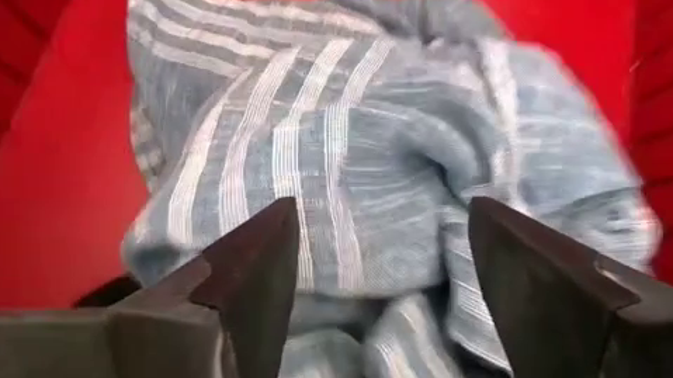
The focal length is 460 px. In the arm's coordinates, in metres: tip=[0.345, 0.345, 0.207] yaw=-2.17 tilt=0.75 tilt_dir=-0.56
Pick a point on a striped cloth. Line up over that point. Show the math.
Striped cloth: pixel (351, 151)
Going straight down, the gripper lands at: (376, 256)
Gap right in the picture ≈ -0.008 m
Gap up in the picture ≈ 0.035 m
Picture right, in the arm's axes = (cos(yaw), sin(yaw)) = (cos(-2.17), sin(-2.17)) = (-0.564, -0.826)
Picture up, in the arm's axes = (-sin(yaw), cos(yaw)) = (0.826, -0.564)
Move = gap right * picture right + gap up * picture up = -0.008 * (-0.564, -0.826) + 0.035 * (0.826, -0.564) = (0.033, -0.013) m
New position = tip + move = (0.345, 0.345) + (0.033, -0.013) = (0.378, 0.332) m
Length of the move = sqrt(0.033^2 + (-0.013)^2) = 0.035 m
Lined up already (within 0.02 m)? 0.035 >= 0.02, so no
